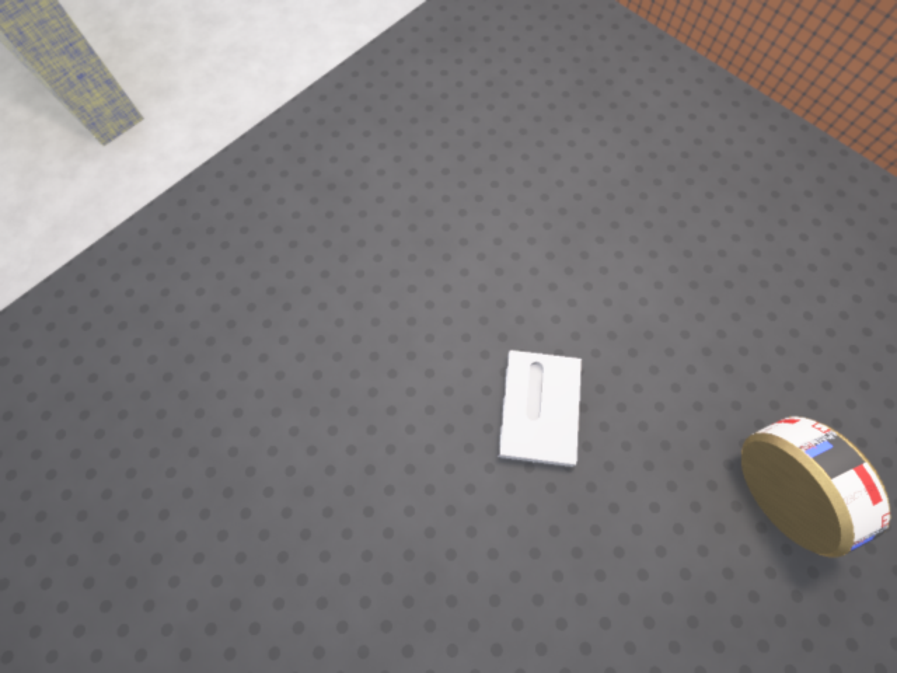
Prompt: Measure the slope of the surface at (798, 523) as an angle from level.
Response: 90°.

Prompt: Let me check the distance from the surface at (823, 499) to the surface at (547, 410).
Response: 17.5 centimetres.

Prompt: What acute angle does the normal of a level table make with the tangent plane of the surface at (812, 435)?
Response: 46°.

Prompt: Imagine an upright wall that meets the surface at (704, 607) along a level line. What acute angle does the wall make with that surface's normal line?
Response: 0°.

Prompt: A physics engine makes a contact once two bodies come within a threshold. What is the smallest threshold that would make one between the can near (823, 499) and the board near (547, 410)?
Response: 11.3 centimetres.

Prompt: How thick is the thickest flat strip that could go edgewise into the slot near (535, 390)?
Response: 1.1 centimetres.

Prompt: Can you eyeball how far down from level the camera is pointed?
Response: 69°.

